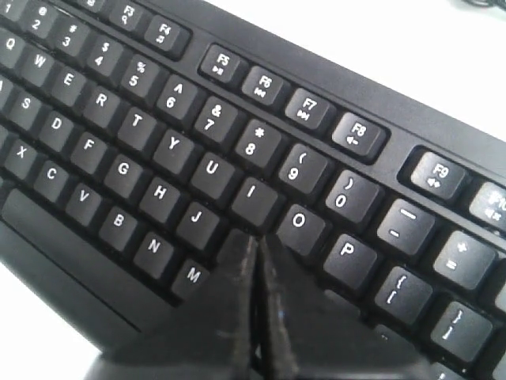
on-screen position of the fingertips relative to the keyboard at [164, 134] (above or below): below
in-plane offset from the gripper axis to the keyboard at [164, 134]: left by 4 centimeters and up by 3 centimeters
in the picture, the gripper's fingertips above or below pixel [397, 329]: above
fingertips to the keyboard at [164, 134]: 7 centimeters
